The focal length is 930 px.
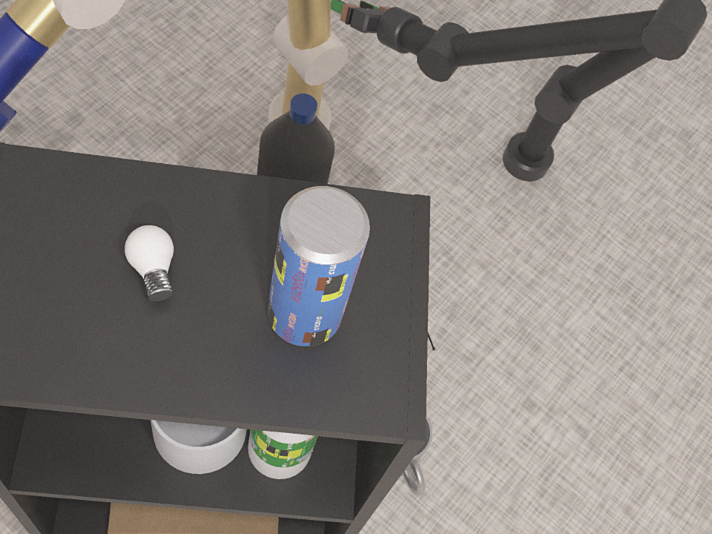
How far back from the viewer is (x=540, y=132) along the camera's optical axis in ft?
4.309

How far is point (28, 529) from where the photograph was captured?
979 millimetres

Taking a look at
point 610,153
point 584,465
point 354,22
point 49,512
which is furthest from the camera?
point 610,153

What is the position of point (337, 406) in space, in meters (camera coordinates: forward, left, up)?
(0.637, 0.013, -0.095)

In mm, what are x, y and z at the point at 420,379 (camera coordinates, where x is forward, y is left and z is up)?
(654, -45, -79)

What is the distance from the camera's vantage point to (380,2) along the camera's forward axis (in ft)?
4.982

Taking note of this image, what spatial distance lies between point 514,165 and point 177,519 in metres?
0.694

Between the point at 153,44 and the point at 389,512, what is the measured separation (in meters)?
0.778

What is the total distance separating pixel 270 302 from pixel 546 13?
3.603ft

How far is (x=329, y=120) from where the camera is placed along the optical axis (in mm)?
1356

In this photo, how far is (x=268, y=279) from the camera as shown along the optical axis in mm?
673

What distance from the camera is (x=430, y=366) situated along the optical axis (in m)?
1.237

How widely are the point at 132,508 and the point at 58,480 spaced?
0.237m

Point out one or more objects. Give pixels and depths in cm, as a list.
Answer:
- can (316, 264): 53.9 cm

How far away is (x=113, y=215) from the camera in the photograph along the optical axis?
0.678m

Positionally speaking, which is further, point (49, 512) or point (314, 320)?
point (49, 512)

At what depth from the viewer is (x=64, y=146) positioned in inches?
51.55

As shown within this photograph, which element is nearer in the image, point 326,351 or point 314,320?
point 314,320
